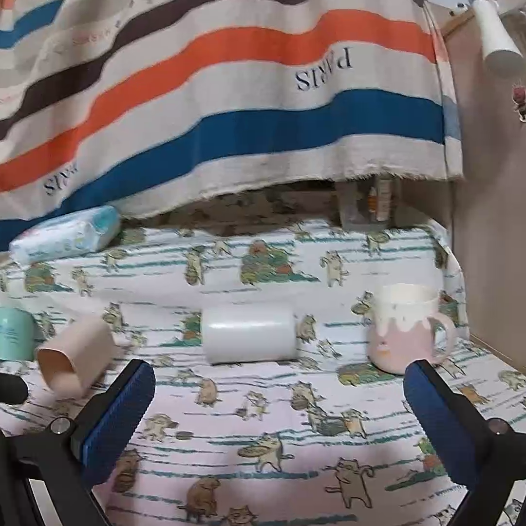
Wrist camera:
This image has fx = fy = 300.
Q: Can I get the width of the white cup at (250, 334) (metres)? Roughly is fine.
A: 0.07 m
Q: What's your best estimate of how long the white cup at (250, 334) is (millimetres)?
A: 112 mm
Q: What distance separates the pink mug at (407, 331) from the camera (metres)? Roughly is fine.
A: 0.30 m
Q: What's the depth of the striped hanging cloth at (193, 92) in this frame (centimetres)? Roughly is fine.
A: 35 cm
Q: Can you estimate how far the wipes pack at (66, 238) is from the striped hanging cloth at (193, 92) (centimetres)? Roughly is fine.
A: 30 cm
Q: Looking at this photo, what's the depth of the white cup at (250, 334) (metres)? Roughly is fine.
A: 0.35 m
